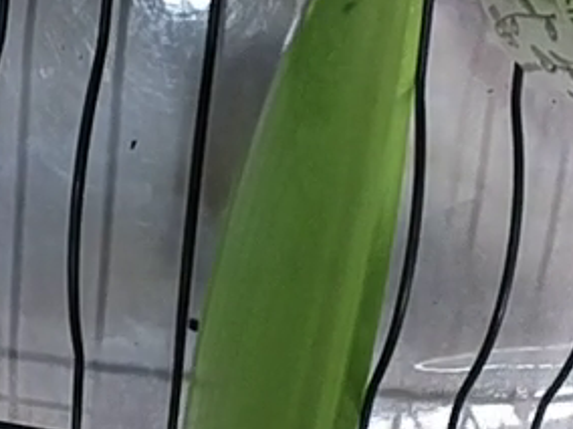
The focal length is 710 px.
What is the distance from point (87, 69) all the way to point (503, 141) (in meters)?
0.119

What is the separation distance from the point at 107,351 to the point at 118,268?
2.6cm

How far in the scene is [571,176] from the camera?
20.5cm

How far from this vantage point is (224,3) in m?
0.185

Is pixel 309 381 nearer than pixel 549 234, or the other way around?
pixel 309 381

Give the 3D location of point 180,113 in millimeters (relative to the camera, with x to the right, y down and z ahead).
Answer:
(-29, -27, 191)

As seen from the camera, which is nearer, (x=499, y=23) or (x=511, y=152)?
(x=499, y=23)

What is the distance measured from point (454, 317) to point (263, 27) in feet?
0.336

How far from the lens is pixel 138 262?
200mm

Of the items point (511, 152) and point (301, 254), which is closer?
point (301, 254)

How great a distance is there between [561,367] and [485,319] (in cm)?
3.5

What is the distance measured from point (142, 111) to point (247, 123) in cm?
2.9

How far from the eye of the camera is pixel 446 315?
21.1cm

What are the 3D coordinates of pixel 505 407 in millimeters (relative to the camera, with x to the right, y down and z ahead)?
(72, 63, 221)

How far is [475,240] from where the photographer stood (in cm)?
20.7

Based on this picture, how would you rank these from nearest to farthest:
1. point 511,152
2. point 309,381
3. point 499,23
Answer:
point 309,381
point 499,23
point 511,152

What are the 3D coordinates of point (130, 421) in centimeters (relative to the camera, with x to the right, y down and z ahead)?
(-4.7, 6.5, 21.2)

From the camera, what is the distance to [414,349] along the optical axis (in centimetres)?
21.3

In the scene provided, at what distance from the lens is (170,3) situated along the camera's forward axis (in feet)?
0.604

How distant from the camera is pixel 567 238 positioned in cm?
20.9

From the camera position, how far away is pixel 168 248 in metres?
0.200

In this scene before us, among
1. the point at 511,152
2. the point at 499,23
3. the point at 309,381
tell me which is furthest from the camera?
the point at 511,152

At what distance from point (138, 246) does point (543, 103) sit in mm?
124
